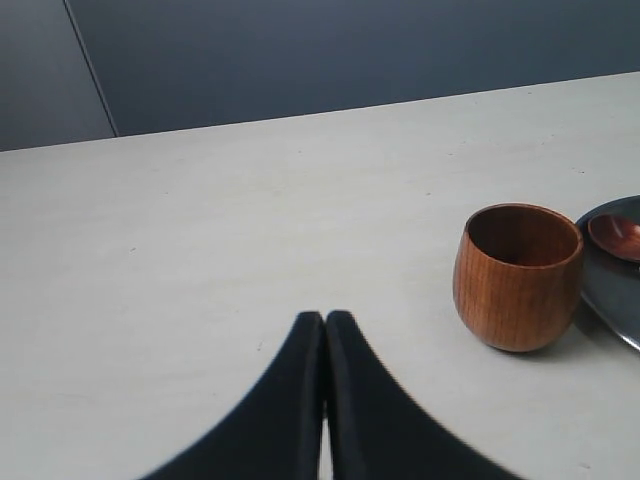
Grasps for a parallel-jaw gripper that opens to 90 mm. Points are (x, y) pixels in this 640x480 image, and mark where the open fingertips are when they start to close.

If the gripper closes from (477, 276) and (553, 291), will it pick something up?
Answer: No

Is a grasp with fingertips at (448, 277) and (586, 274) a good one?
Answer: Yes

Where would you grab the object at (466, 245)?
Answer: [[445, 258], [596, 287]]

